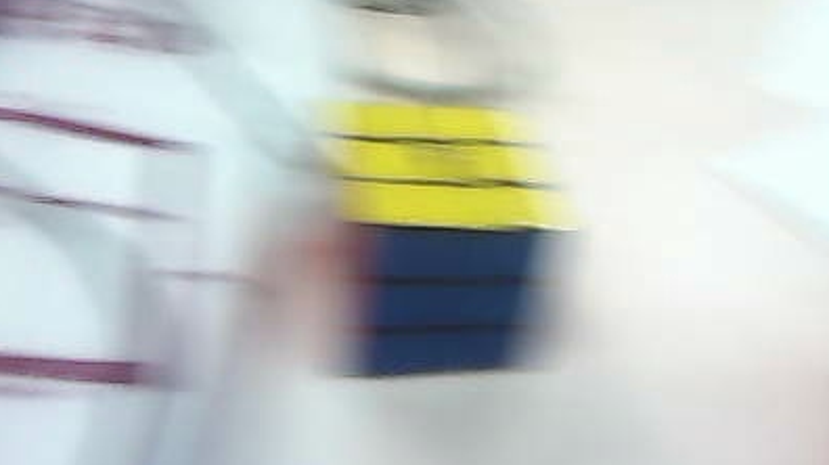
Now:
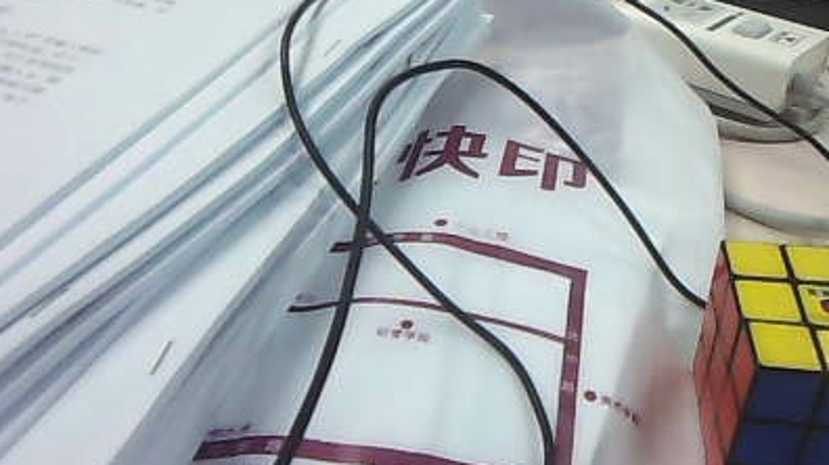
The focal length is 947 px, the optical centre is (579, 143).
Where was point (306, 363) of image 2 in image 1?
out of view
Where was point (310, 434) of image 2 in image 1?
out of view
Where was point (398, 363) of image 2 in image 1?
out of view
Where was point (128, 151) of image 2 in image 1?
out of view
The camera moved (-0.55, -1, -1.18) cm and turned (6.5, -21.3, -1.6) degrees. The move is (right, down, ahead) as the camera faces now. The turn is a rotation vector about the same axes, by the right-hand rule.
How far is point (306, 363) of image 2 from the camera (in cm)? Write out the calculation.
Same point in image 1: out of view, so can't triangulate
Depth ≈ 27.1 cm
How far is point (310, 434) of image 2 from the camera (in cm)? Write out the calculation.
Same point in image 1: out of view, so can't triangulate
Depth ≈ 24.9 cm
